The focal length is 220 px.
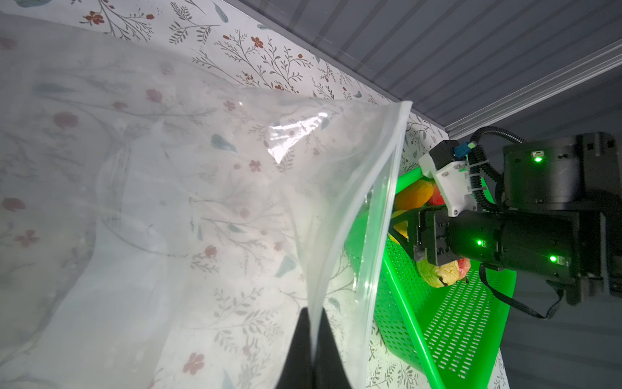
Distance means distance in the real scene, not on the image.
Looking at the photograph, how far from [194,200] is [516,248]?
0.333 metres

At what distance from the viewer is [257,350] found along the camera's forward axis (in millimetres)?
229

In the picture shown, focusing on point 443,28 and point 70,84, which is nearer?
point 70,84

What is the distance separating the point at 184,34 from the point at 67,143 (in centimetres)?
17.9

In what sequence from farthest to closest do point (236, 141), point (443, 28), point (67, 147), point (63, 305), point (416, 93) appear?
point (416, 93) → point (443, 28) → point (236, 141) → point (67, 147) → point (63, 305)

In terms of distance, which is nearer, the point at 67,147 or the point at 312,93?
the point at 67,147

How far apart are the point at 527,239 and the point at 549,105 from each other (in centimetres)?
56.6

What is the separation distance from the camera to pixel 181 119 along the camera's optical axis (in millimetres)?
247

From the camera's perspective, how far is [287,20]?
1.306 ft

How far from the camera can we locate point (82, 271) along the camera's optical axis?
17.5 centimetres

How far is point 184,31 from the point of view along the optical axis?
27.6cm

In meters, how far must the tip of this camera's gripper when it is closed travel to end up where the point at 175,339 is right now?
0.173

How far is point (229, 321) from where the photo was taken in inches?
8.77

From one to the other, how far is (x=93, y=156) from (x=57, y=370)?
0.155 metres

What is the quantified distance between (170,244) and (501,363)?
2.360 feet

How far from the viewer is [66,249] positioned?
173 mm

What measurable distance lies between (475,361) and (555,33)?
0.587 metres

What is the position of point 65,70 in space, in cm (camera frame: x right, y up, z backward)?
(-22.7, 10.7, -20.1)

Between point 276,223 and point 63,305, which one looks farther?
point 276,223

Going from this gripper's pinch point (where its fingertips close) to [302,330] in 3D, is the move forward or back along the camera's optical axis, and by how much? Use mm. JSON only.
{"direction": "back", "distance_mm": 17}

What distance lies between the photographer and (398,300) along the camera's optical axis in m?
0.238

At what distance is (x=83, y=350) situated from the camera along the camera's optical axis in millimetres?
164

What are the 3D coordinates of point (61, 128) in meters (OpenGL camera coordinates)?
(-0.217, 0.054, -0.189)

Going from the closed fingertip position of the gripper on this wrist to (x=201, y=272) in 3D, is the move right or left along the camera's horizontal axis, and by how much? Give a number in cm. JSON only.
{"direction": "left", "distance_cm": 11.0}

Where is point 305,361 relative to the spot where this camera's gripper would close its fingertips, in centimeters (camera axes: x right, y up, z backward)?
(-0.1, 0.4, 2.9)

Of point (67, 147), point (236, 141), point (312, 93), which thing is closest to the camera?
point (67, 147)

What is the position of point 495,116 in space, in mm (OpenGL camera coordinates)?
(527, 210, -622)
